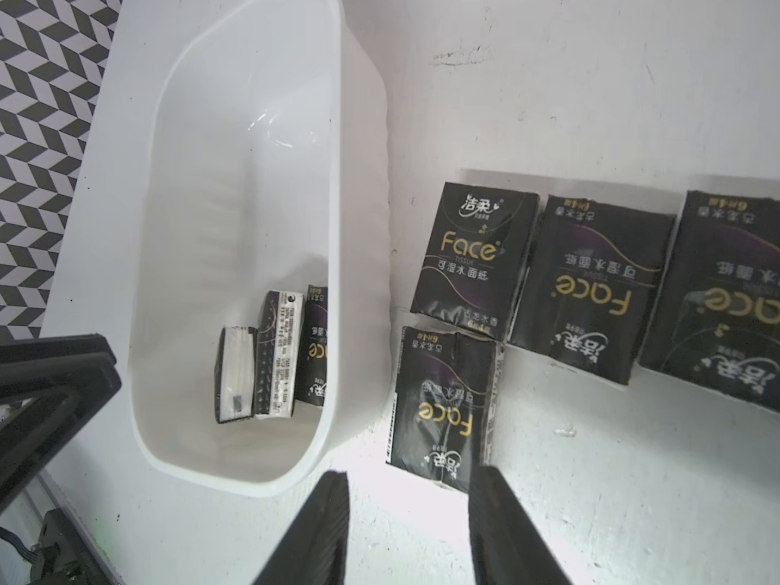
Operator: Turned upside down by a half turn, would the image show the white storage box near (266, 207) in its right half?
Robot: yes
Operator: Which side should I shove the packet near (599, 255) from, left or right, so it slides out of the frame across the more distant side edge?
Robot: right
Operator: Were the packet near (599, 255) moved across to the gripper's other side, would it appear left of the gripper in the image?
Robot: yes
